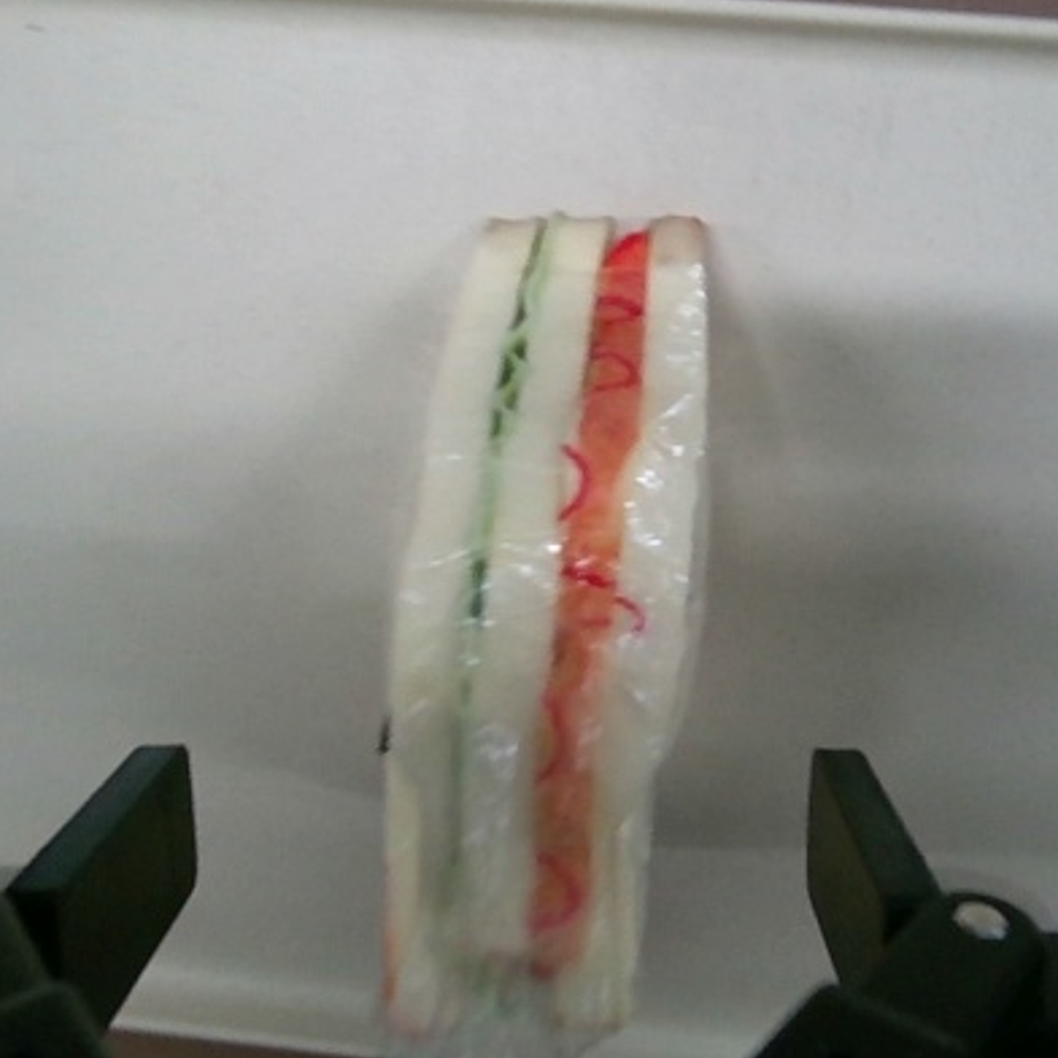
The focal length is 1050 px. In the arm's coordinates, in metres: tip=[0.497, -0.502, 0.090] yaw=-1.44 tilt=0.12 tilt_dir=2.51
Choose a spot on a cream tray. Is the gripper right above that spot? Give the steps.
Cream tray: at (122, 306)
Where the gripper would land: (509, 762)
Offset right in the image ≈ -0.098 m
Offset up in the image ≈ 0.060 m
Image right, in the arm's axes = (cos(yaw), sin(yaw)) = (cos(-1.44), sin(-1.44)) = (0.130, -0.991)
Image up, in the arm's axes = (-sin(yaw), cos(yaw)) = (0.991, 0.130)
Move = offset right · image right + offset up · image up = -0.098 · (0.130, -0.991) + 0.060 · (0.991, 0.130) = (0.047, 0.105) m
New position = tip + move = (0.497, -0.502) + (0.047, 0.105) = (0.544, -0.397) m
Distance to move = √(0.047² + 0.105²) = 0.115 m
Lined up (within 0.02 m)? 0.115 ≥ 0.02, so no
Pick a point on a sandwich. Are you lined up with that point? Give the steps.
Sandwich: at (549, 697)
Where the gripper would land: (509, 762)
Offset right in the image ≈ 0.006 m
Offset up in the image ≈ 0.010 m
Image right, in the arm's axes = (cos(yaw), sin(yaw)) = (cos(-1.44), sin(-1.44)) = (0.130, -0.991)
Image up, in the arm's axes = (-sin(yaw), cos(yaw)) = (0.991, 0.130)
Move = offset right · image right + offset up · image up = 0.006 · (0.130, -0.991) + 0.010 · (0.991, 0.130) = (0.011, -0.005) m
New position = tip + move = (0.497, -0.502) + (0.011, -0.005) = (0.508, -0.507) m
Distance to move = √(0.011² + (-0.005)²) = 0.012 m
Lined up (within 0.02 m)? 0.012 < 0.02, so yes
